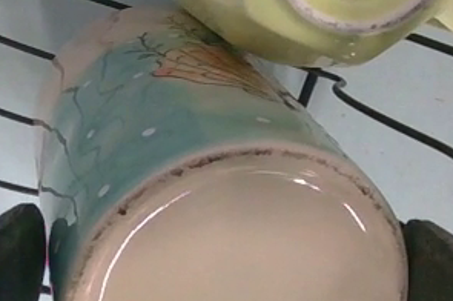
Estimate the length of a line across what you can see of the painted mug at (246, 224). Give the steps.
True size ≈ 6.8 cm
Endpoints: (50, 248), (387, 207)
Apparent size = √((387 − 50)² + (248 − 207)²) = 339 px
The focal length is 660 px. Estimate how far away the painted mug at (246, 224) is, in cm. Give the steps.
Depth = focal length × true size ÷ apparent size = 660 × 6.8 ÷ 339 = 13.2 cm
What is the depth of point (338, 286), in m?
0.134
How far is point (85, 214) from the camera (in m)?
0.129
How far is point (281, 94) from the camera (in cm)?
15.8
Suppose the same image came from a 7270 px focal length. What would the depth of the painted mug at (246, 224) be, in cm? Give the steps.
Depth = focal length × true size ÷ apparent size = 7270 × 6.8 ÷ 339 = 145.8 cm
